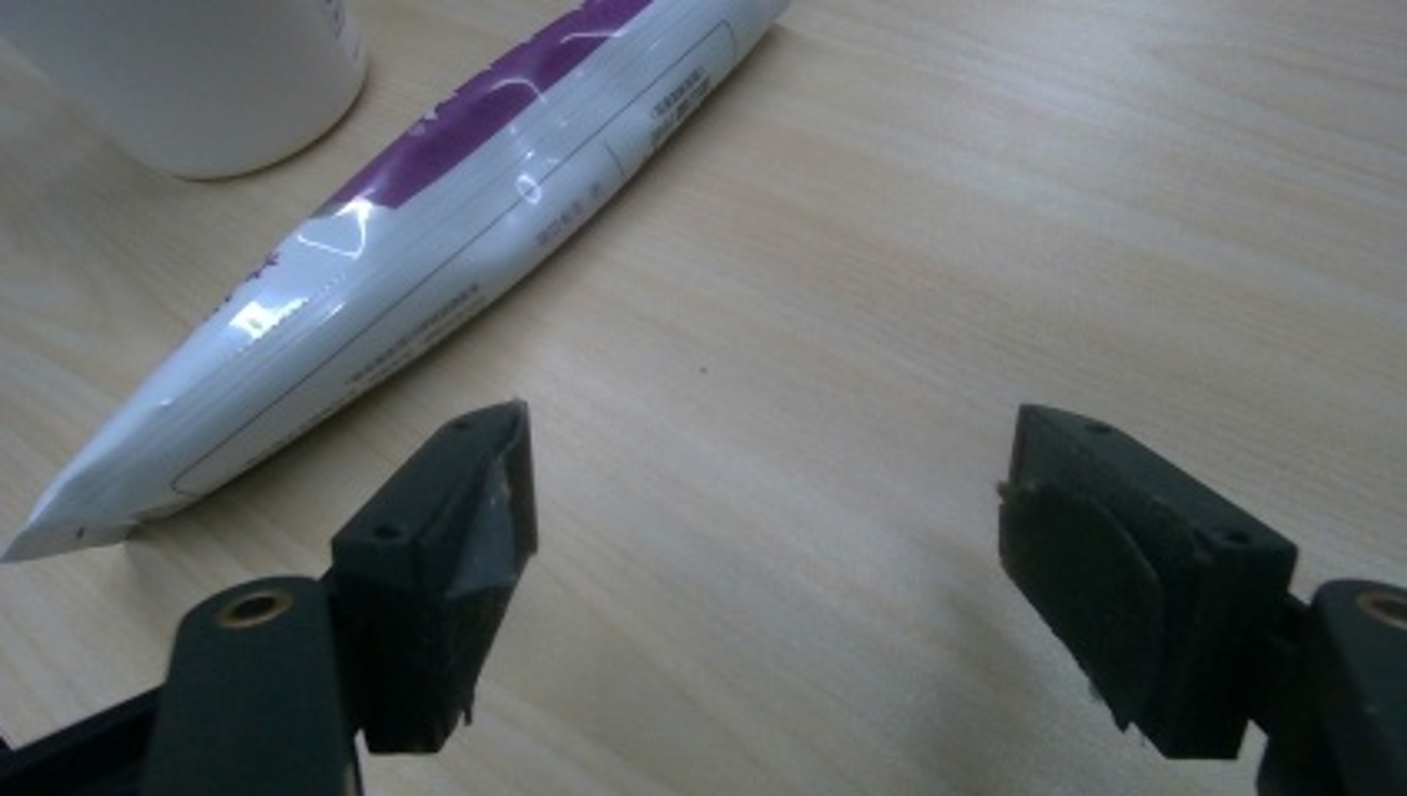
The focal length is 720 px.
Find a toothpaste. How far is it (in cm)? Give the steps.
Position in the image: (449, 233)
Edges: (328, 203), (443, 336)
Apparent size = √((443 - 328)² + (336 - 203)²) = 176 px
Physical size ≈ 3.2 cm
Depth = focal length · physical size / apparent size = 720 · 3.2 / 176 = 13.1 cm
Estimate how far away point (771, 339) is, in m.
0.15
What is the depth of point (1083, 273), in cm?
14.7
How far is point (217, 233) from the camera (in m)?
0.18
